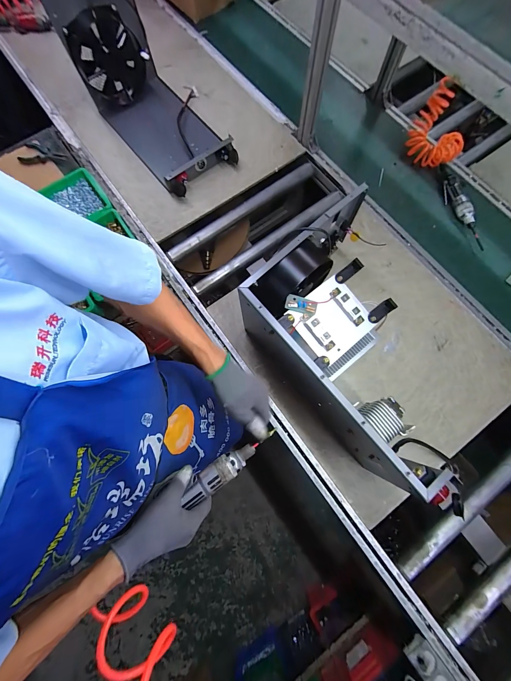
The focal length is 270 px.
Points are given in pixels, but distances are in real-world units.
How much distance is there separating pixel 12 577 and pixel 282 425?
0.571 meters

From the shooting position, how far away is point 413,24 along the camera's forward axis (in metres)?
0.532

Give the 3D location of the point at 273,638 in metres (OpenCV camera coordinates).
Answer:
(0.077, 1.267, 1.146)

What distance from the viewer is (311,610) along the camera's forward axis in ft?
3.656

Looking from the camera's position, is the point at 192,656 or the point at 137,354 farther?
the point at 192,656

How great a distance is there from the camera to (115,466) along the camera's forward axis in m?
0.298

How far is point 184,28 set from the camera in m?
1.072

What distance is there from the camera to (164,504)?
0.398 metres

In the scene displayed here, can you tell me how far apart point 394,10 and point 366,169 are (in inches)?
15.07

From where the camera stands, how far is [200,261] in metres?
1.038

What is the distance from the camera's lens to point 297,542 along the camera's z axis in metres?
1.253

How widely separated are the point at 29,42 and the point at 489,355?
6.235 feet

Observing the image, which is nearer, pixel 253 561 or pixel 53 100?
pixel 53 100

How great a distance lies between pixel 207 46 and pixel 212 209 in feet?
2.440

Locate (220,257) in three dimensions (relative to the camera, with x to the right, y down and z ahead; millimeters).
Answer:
(-144, -339, 1102)

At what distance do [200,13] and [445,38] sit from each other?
3.527 ft

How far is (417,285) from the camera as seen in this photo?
78.7cm

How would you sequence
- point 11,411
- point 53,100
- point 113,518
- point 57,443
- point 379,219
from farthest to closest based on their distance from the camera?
point 53,100
point 379,219
point 113,518
point 57,443
point 11,411

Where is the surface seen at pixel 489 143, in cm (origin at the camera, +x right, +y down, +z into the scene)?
(79.0, -66.5, 91.0)

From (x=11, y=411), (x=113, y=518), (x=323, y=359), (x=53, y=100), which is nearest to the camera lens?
(x=11, y=411)

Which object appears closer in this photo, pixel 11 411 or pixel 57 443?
pixel 11 411

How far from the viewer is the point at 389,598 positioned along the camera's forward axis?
973 millimetres

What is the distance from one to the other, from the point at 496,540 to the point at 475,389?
484 mm
